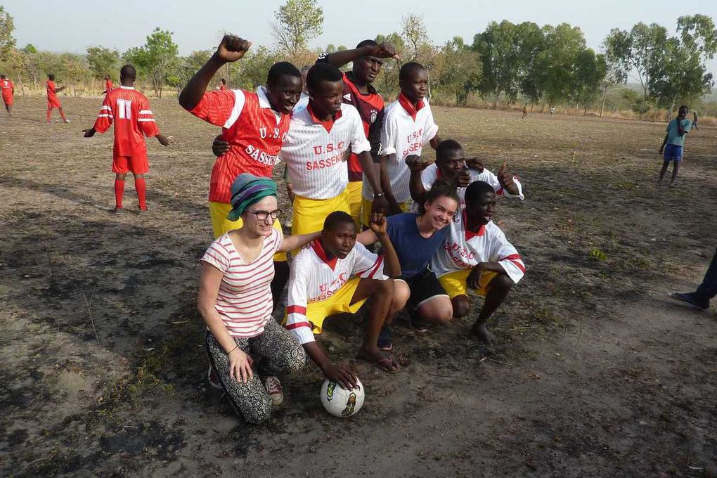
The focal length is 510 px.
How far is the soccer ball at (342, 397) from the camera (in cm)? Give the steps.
Edges: (319, 397), (365, 397)
True span ≈ 28.3 cm
Span in the image = 365 - 319 = 46 px
Depth = focal length × true span / span in the image = 510 × 28.3 / 46 = 313.8 cm
